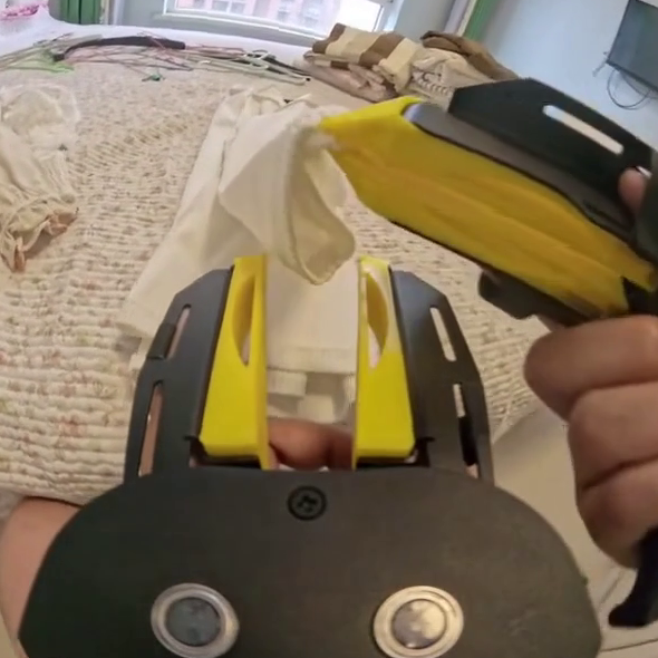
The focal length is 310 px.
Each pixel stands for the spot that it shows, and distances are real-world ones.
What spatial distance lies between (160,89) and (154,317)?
642mm

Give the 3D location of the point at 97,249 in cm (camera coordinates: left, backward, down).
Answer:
(21.4, -23.6, -6.3)

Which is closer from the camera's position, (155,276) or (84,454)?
(84,454)

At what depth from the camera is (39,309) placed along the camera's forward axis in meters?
0.190

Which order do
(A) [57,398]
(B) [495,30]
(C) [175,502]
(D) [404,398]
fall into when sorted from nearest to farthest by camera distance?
(C) [175,502], (D) [404,398], (A) [57,398], (B) [495,30]

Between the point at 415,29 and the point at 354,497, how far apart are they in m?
3.062

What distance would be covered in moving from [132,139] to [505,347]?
0.563 meters

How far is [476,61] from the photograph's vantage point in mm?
568

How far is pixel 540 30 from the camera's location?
4.187 feet

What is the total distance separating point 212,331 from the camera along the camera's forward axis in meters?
0.086

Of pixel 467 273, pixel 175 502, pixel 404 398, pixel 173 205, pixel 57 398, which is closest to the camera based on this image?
pixel 175 502

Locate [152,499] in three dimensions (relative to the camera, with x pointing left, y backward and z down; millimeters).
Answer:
(33, -51, 34)

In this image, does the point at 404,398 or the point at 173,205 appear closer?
the point at 404,398

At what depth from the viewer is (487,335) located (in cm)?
32.2

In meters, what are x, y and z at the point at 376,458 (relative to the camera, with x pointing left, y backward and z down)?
(-0.011, -0.069, 0.029)

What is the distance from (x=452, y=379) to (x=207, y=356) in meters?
0.064

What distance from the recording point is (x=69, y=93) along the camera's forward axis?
1.113ft

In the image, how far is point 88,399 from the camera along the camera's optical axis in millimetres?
176

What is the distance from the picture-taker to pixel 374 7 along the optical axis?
5.462 feet

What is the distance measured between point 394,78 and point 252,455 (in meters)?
1.043

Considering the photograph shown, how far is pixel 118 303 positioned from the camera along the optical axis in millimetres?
218

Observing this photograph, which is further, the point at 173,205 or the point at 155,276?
the point at 173,205

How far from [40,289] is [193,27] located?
2.429 meters
